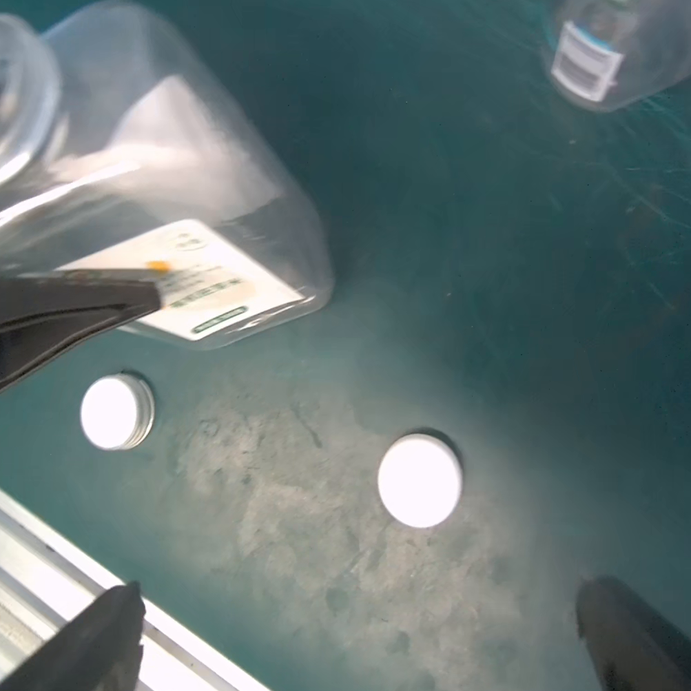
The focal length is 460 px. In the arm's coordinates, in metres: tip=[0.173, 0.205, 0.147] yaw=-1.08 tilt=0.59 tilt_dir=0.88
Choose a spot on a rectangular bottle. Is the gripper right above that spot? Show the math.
Rectangular bottle: pixel (137, 178)
Where the gripper would land: (423, 489)
Offset right in the picture: about -0.061 m
Offset up in the picture: about 0.095 m
Picture right, in the arm's axes = (cos(yaw), sin(yaw)) = (cos(-1.08), sin(-1.08)) = (0.471, -0.882)
Picture up, in the arm's axes = (-sin(yaw), cos(yaw)) = (0.882, 0.471)
Move = offset right * picture right + offset up * picture up = -0.061 * (0.471, -0.882) + 0.095 * (0.882, 0.471) = (0.055, 0.099) m
Target = tip + move = (0.173, 0.205) + (0.055, 0.099) = (0.228, 0.304) m
Length of the move = sqrt(0.055^2 + 0.099^2) = 0.113 m
Lined up (within 0.02 m)? 0.113 >= 0.02, so no
